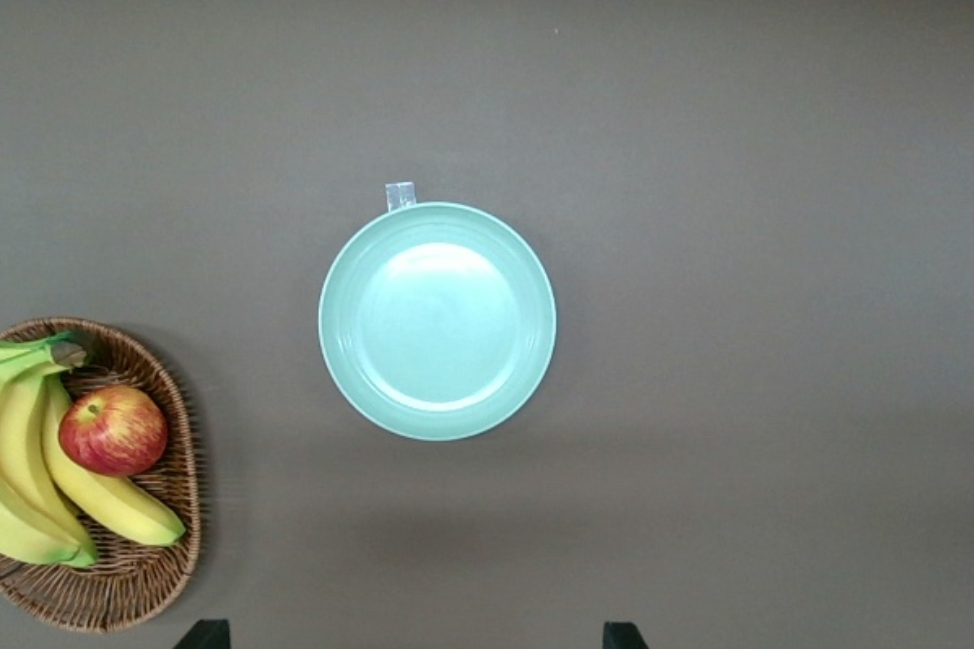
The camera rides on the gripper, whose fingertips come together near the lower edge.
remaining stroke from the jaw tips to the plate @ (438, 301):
39 centimeters
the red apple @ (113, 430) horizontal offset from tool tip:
26 centimeters left
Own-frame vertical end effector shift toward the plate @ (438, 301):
Up
